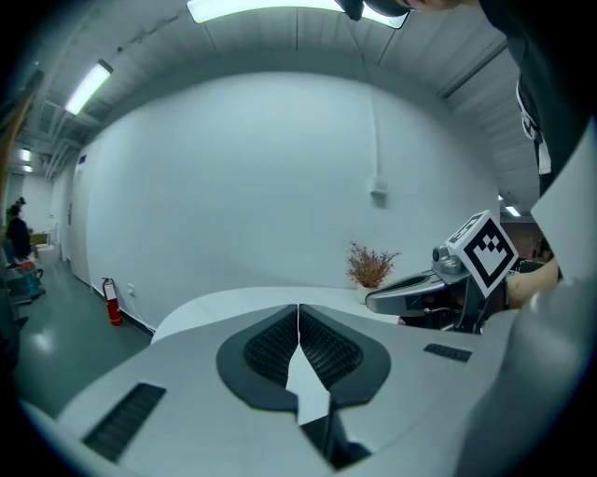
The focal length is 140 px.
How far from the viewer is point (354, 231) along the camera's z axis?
2.412ft

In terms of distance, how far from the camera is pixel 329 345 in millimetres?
66

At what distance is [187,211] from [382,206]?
115.4 cm

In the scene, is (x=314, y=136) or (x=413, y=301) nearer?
(x=413, y=301)

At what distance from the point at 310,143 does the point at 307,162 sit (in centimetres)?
12.5

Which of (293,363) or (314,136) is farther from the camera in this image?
(314,136)

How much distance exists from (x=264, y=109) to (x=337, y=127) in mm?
463

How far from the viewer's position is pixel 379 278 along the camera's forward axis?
1.833ft

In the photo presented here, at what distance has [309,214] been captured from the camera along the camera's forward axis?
0.730 m

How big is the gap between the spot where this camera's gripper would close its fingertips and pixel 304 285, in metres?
0.676

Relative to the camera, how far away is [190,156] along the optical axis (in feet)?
2.318

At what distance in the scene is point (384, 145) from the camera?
0.711 m

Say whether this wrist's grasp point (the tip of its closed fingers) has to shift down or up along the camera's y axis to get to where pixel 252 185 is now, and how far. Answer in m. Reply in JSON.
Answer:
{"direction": "up", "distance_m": 0.320}

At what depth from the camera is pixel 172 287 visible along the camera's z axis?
2.443 ft

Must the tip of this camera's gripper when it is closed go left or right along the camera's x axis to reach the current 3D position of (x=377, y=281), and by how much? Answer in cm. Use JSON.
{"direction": "right", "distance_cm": 34.0}

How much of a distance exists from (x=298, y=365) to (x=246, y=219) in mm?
667

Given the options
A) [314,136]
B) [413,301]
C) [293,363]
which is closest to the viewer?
[413,301]

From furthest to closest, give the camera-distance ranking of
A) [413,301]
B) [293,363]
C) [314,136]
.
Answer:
[314,136], [293,363], [413,301]

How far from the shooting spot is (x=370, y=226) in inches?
28.93

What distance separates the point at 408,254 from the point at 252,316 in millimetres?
974

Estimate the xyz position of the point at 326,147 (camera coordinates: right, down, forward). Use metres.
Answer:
(0.160, -0.492, 0.711)

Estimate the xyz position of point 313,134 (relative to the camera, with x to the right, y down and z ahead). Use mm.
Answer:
(89, -576, 707)

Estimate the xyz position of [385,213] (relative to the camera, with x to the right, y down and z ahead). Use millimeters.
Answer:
(500, -123, 732)

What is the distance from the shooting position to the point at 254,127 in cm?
70.2

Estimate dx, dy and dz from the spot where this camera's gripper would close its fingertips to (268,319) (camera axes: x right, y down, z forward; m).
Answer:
(-0.027, 0.000, -0.029)

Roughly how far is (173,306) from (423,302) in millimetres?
1288

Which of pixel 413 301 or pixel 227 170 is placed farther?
pixel 227 170
